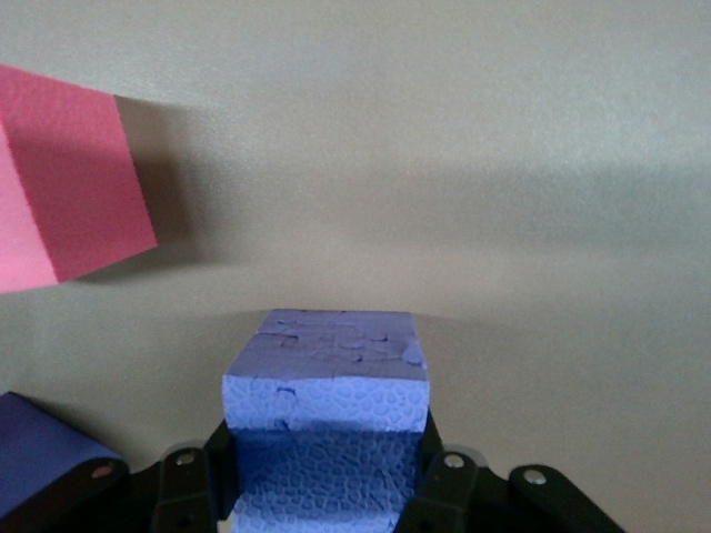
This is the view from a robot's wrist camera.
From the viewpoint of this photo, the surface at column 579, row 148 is 6.4in away.
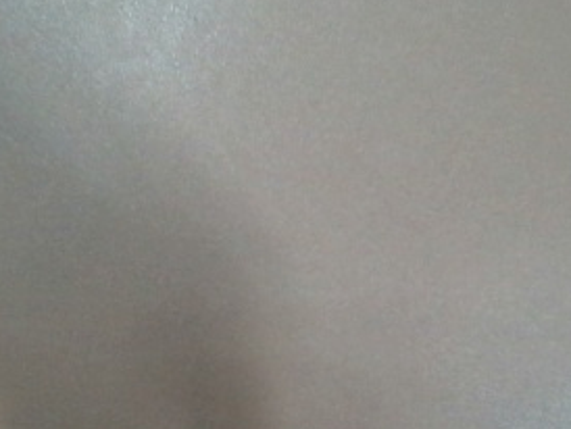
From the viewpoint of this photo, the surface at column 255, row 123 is 9.4in away.
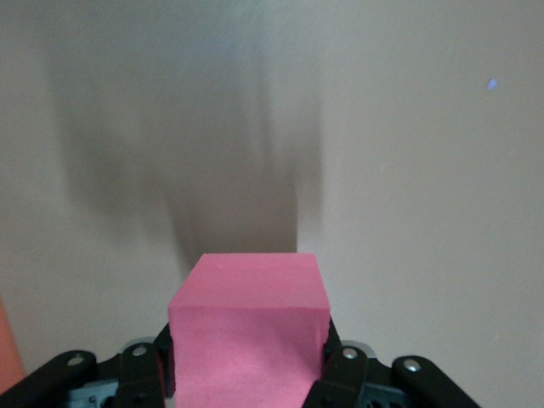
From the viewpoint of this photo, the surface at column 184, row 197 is 7.5in away.
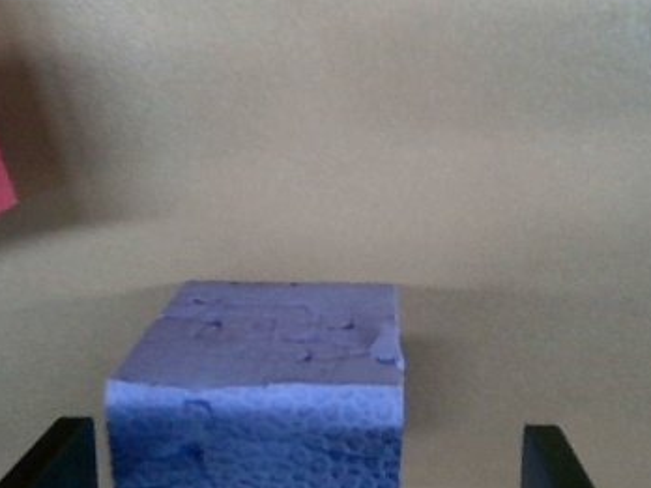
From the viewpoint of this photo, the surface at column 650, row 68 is 7.1in away.
